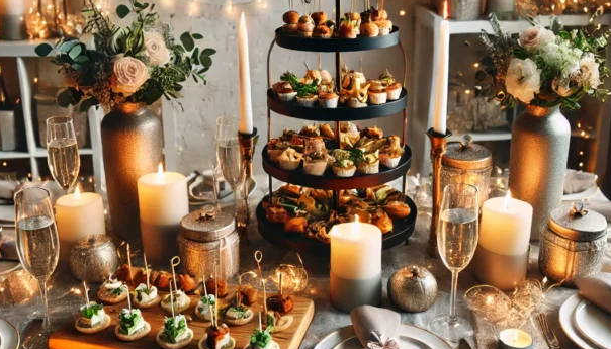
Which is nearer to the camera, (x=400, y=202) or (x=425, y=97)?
(x=400, y=202)

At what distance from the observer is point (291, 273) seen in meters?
1.49

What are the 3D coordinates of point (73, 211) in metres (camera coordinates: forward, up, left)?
(1.55, -0.08, 0.48)

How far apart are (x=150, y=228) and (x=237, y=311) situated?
1.10 ft

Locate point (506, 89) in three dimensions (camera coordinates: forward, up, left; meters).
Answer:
(1.57, 0.18, -0.43)

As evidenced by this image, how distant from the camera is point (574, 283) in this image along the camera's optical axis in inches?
58.2

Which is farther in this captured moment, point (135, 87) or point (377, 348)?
point (135, 87)

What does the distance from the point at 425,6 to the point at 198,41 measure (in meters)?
0.92

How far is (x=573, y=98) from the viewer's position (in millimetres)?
1541

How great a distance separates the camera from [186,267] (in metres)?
1.48

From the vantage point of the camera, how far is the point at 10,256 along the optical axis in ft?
5.23

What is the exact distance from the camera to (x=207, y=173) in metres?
2.02

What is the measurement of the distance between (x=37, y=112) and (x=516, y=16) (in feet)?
5.97

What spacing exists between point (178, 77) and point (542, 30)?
31.1 inches

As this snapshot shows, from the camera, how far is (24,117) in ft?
8.96

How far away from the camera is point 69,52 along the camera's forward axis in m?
1.57

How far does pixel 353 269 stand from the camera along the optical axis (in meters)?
1.38

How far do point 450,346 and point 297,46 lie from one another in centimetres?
65

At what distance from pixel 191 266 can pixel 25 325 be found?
12.5 inches

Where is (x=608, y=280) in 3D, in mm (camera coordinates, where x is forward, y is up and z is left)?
(1383, -201, -574)

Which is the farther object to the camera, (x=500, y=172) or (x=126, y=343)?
(x=500, y=172)

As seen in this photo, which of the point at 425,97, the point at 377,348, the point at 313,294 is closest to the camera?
the point at 377,348

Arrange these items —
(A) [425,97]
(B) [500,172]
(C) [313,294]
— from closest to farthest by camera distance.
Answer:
(C) [313,294], (B) [500,172], (A) [425,97]
